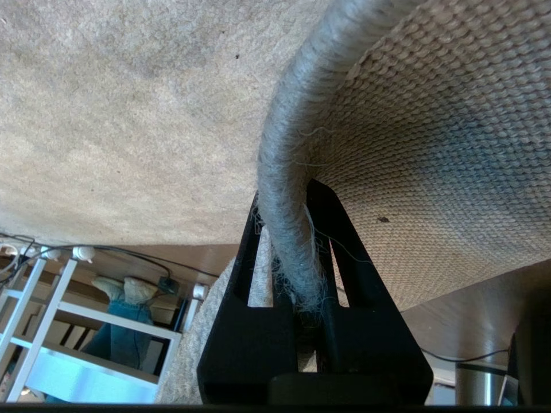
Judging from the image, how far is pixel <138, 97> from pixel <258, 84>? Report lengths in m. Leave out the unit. 0.10
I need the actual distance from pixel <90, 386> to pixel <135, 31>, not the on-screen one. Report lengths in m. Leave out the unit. 1.27
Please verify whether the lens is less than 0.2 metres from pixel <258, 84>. No
